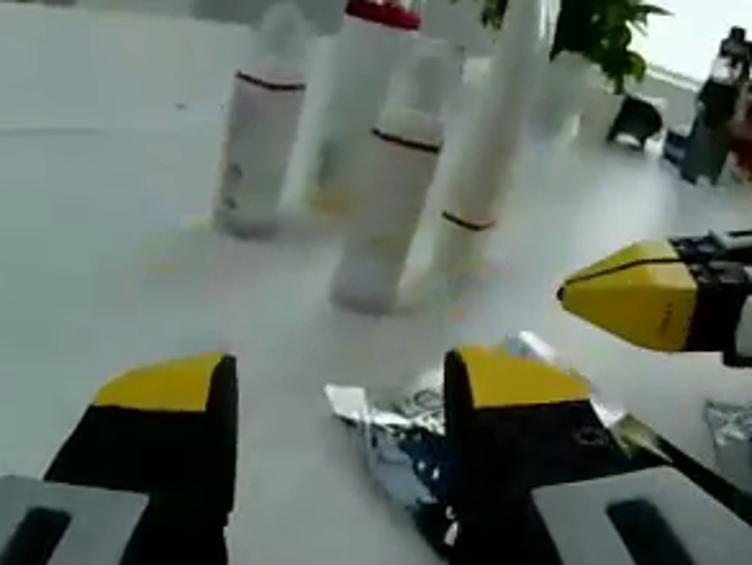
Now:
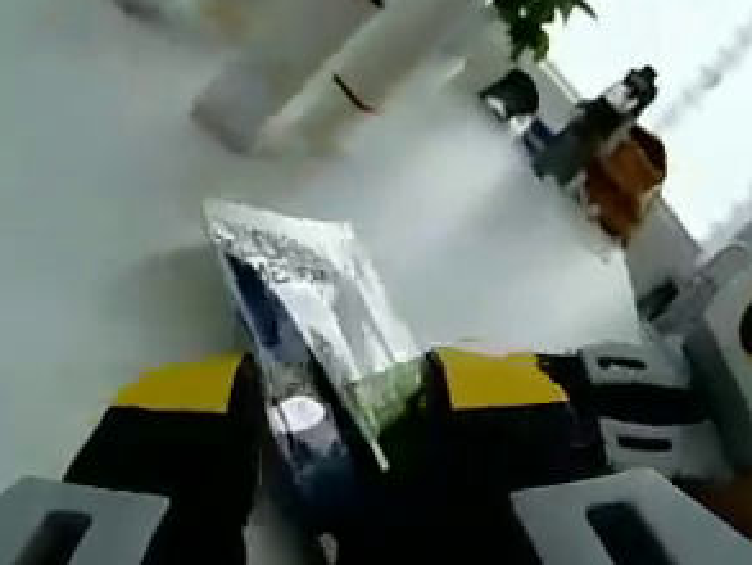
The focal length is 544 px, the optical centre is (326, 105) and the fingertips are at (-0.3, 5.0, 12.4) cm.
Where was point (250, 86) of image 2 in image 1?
[362, 264]
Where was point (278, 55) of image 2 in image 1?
[370, 231]
